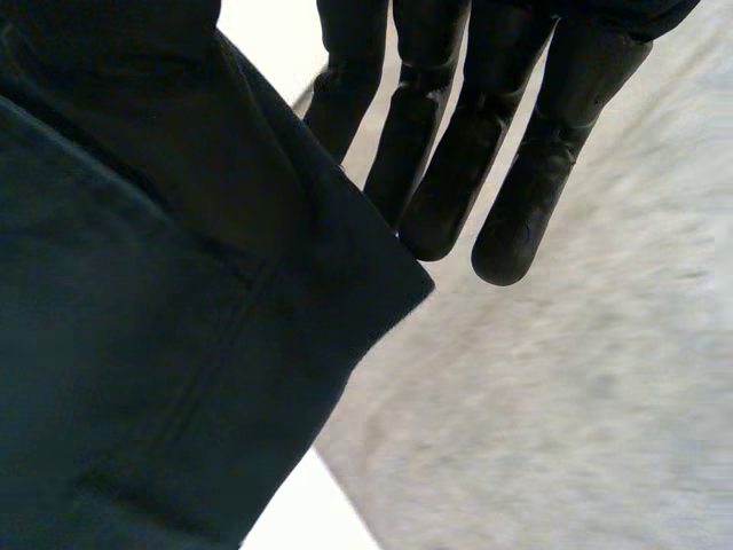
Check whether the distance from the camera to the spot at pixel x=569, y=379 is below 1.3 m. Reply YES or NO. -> YES
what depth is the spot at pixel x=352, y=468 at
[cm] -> 71.7 cm
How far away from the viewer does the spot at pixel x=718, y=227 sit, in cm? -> 56.4 cm
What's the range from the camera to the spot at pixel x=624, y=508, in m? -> 0.541 m
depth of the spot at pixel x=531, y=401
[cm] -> 61.7 cm
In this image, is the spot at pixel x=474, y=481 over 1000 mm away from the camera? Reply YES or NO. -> NO
